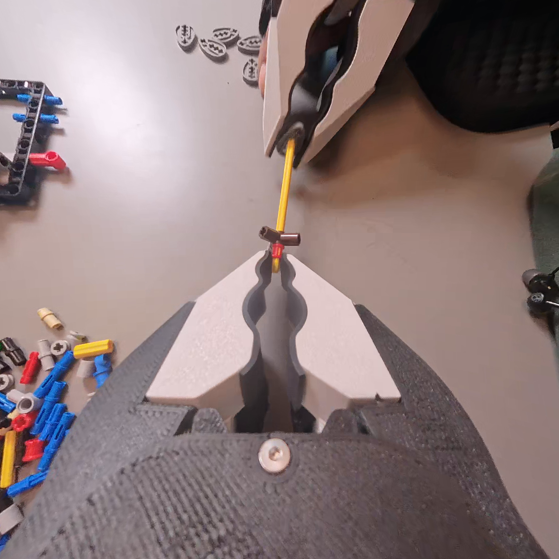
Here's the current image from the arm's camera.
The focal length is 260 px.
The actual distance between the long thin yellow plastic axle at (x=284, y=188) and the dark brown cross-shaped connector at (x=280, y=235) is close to 30 mm.
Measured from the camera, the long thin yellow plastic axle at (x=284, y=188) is 155 mm away.
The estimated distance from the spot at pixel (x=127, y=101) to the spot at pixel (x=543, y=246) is 318 mm.
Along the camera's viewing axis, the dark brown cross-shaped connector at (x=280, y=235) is 147 mm out.
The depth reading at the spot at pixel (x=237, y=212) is 175 mm.
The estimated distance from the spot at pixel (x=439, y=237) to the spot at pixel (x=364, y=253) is 61 mm.
